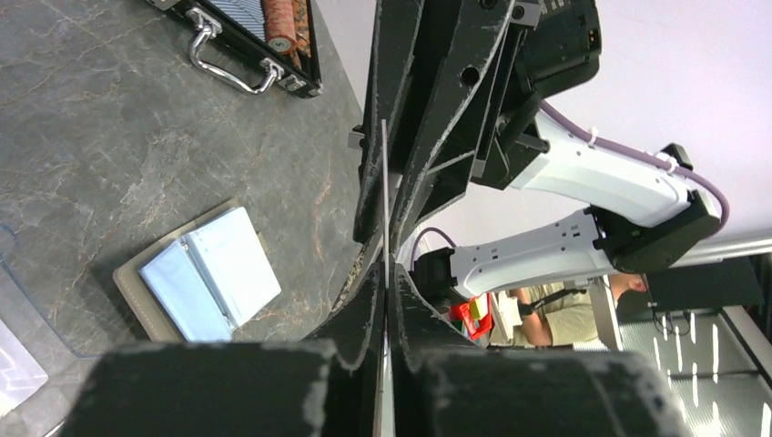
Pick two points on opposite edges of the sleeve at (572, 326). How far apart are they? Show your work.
Real size ≈ 13.6 cm
Edges: (567, 307), (576, 341)
Apparent size = √((576 − 567)² + (341 − 307)²) = 35 px
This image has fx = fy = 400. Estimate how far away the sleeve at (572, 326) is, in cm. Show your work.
Distance = focal length × real size / apparent size = 400 × 13.6 / 35 = 155.4 cm
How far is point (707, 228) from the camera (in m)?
0.386
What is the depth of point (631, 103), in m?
0.672
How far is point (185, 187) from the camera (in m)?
0.345
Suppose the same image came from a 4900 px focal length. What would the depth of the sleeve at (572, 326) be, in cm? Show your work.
Distance = focal length × real size / apparent size = 4900 × 13.6 / 35 = 1904.0 cm
